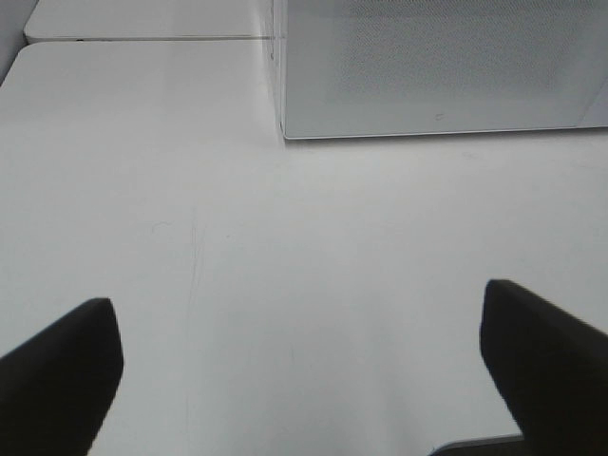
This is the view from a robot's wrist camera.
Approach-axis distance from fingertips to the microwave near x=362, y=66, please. 37.6 cm.
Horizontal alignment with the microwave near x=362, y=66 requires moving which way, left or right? Right.
